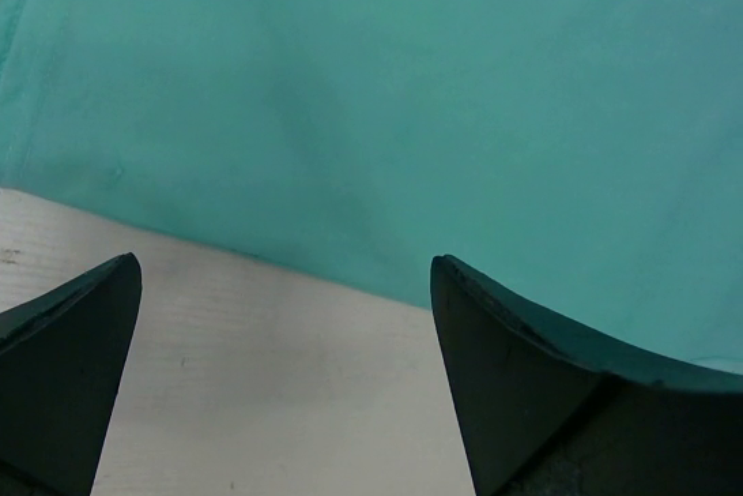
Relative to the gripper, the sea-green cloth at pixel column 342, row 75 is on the right.
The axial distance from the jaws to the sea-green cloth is 117 mm.
